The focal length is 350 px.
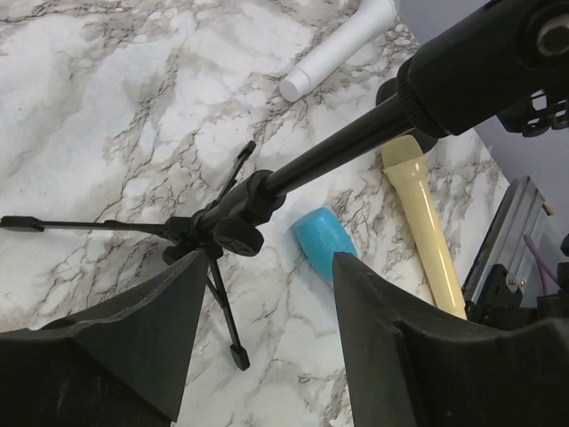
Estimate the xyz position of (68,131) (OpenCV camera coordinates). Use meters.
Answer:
(-0.165, -0.065, 0.260)

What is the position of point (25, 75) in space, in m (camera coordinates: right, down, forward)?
(-0.192, -0.105, 0.253)

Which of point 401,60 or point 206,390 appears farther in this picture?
point 401,60

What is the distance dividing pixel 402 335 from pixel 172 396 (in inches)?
2.88

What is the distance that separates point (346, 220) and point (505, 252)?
0.317 m

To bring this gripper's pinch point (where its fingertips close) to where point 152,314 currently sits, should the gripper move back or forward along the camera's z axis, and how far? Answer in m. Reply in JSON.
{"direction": "back", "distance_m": 0.062}

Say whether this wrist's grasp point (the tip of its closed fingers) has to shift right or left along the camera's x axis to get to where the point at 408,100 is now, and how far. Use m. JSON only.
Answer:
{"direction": "right", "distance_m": 0.034}

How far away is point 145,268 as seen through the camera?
0.878 ft

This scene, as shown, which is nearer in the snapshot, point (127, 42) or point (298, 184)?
point (298, 184)

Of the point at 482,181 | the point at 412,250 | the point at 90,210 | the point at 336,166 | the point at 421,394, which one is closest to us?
the point at 421,394

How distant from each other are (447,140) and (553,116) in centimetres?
21.2

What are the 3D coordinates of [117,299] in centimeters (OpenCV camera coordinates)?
(-4.5, 2.2, 9.3)

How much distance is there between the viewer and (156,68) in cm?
30.6

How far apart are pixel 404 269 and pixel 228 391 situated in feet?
0.801

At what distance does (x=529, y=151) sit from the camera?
58.3 cm

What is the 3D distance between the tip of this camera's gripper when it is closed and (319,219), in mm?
170

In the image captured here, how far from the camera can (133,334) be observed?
3.00 inches

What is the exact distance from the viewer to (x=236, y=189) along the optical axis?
16.2 centimetres

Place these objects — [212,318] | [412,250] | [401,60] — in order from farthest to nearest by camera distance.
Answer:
[401,60] → [412,250] → [212,318]

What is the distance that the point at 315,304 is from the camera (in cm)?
34.0

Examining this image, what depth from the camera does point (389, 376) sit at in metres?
0.072

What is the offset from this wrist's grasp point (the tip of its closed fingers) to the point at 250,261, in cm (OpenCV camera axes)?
(-2.7, 2.0, 16.5)

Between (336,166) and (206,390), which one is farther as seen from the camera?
(206,390)

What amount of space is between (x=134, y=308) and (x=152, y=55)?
0.289 metres

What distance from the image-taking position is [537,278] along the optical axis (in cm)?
56.4

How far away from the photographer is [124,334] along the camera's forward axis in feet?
0.237

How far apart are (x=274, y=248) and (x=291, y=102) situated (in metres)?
0.162
